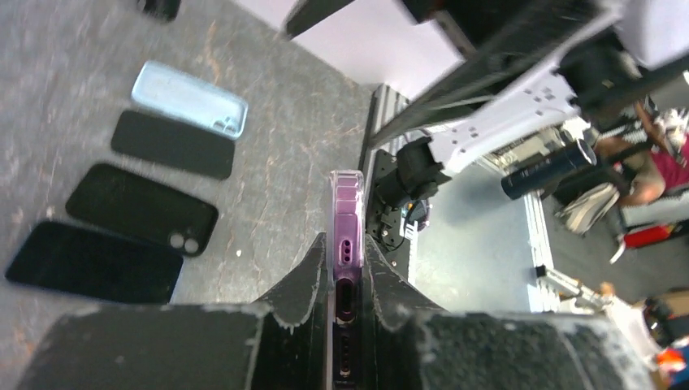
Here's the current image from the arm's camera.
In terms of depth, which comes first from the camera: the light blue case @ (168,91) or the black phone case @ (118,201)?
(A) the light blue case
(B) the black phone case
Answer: (B) the black phone case
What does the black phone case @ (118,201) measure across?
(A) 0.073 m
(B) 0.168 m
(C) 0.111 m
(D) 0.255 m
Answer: (A) 0.073 m
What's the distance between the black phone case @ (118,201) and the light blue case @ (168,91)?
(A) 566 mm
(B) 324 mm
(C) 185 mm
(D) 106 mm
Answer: (C) 185 mm
